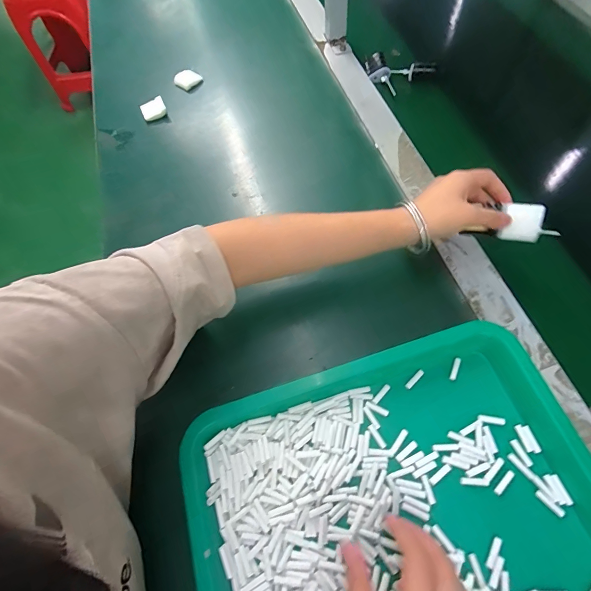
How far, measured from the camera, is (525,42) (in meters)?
0.772

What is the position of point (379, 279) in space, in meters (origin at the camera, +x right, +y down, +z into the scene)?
(0.112, -0.021, 0.450)

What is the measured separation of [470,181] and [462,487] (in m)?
0.288

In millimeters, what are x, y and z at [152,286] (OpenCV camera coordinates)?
(-105, -6, 256)

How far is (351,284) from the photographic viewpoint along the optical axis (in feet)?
1.489

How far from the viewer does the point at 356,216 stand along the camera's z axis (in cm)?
32.9

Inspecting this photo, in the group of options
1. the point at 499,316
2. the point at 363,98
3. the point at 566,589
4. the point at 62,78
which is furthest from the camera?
the point at 62,78

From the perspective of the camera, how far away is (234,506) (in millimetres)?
303

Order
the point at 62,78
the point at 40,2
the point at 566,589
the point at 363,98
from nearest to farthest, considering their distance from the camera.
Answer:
the point at 566,589
the point at 363,98
the point at 40,2
the point at 62,78

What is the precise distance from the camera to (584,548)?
27.4 cm

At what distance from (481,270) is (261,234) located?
0.259 m

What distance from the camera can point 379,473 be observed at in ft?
1.014

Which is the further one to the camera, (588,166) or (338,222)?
(588,166)

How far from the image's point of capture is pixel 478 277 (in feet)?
1.276

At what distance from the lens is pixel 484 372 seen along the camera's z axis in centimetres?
33.8

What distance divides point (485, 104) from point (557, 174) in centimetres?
28.2

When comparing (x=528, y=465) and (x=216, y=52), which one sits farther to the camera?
(x=216, y=52)

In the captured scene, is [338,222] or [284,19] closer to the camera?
[338,222]

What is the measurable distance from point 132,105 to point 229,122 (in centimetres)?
17.3

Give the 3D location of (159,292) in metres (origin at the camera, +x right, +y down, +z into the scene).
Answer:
(-0.100, -0.002, 0.258)

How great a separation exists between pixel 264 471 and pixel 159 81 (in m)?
0.616

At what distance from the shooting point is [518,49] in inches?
31.29

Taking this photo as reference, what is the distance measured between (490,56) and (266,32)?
590mm
